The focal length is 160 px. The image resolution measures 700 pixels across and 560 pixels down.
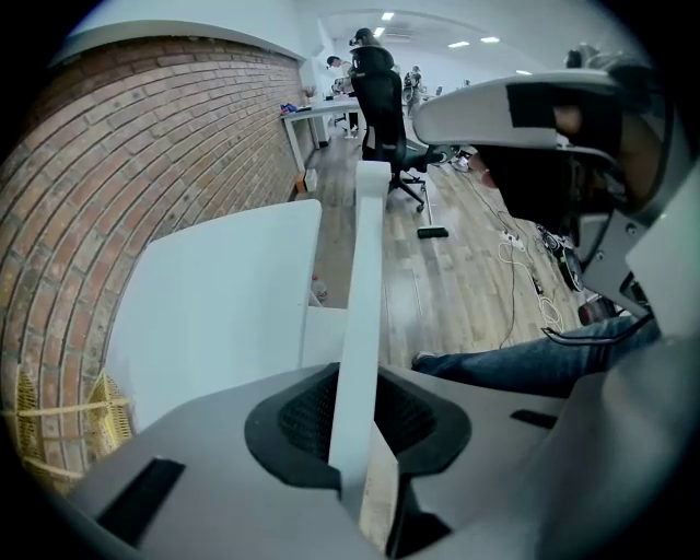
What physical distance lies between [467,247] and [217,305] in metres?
1.465

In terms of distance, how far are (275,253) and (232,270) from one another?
0.244 ft

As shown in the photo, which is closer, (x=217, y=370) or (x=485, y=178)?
(x=485, y=178)

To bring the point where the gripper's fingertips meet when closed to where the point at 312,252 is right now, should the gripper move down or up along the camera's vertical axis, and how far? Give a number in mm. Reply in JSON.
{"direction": "up", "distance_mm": 96}

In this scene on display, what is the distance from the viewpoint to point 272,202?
1165mm

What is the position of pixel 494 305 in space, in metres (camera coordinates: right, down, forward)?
(0.943, 0.154, 0.893)

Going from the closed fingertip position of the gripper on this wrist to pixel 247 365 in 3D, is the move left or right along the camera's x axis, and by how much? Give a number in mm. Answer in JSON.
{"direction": "left", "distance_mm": 125}

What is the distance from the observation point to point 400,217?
1325 mm

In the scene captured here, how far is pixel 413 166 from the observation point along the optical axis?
1.057 meters

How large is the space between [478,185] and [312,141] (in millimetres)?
2437

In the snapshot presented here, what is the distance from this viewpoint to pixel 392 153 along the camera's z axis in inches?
38.02

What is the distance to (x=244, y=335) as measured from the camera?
0.173m

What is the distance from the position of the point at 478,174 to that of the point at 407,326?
2410mm

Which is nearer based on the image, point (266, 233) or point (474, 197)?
point (266, 233)

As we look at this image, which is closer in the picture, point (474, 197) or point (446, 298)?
point (446, 298)

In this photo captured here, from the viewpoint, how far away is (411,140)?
3.942 ft

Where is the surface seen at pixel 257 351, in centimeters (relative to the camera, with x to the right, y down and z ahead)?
(-10.6, 7.8, 16.4)

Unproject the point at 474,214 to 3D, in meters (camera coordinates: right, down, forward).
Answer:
(1.158, -0.644, 1.305)

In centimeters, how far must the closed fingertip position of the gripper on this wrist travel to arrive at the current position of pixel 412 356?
84.4

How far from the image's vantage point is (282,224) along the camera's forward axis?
0.252m

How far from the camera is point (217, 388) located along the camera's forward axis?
5.61 inches

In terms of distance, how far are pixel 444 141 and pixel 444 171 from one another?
243.6cm

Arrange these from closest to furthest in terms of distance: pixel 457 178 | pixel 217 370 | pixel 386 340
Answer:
pixel 217 370, pixel 386 340, pixel 457 178

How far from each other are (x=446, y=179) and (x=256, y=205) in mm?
2007

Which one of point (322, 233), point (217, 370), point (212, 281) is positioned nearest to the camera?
point (217, 370)

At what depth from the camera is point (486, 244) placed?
1133 millimetres

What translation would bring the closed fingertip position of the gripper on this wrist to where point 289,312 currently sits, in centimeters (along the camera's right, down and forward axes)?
(-8.1, -1.9, 7.4)
